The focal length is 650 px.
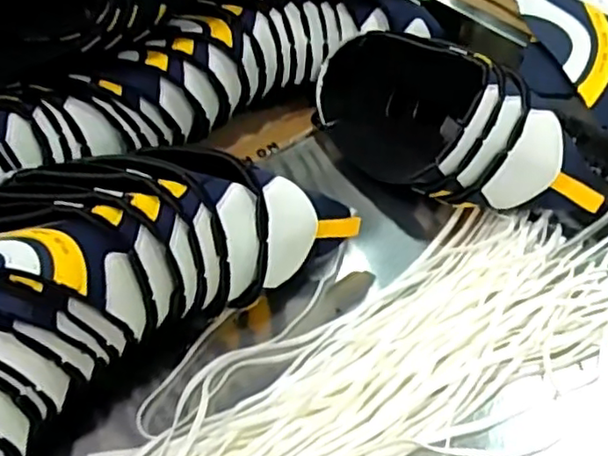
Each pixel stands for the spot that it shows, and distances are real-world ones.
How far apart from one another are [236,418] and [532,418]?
8.74 inches

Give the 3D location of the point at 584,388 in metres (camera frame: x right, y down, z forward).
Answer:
(0.215, 0.123, 0.485)

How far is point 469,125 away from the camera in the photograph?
21.36 inches

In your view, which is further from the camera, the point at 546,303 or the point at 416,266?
the point at 416,266

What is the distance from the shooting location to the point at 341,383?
0.505 m

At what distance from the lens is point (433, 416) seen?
48.6 centimetres

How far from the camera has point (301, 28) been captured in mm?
698

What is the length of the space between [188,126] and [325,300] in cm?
24.8

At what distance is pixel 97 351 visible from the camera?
0.506 m

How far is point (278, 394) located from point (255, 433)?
3.5 centimetres

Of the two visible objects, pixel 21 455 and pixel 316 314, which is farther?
pixel 316 314

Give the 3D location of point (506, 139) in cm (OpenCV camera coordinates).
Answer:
(17.1, -7.5, 53.0)

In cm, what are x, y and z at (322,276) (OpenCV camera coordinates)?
(1.8, 4.4, 60.4)

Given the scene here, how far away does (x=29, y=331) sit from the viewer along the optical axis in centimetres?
48.4

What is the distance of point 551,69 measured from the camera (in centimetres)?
59.2

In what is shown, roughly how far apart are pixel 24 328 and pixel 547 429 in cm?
38.1

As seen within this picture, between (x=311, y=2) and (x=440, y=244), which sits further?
(x=311, y=2)

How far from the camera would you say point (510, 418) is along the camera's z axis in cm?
48.1

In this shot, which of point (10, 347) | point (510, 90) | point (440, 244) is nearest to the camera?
point (10, 347)

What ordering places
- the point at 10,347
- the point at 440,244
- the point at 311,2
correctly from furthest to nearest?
the point at 311,2, the point at 440,244, the point at 10,347

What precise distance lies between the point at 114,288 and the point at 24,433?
0.120 meters

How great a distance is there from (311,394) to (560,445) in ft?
0.614

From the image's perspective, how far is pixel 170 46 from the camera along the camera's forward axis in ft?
2.203
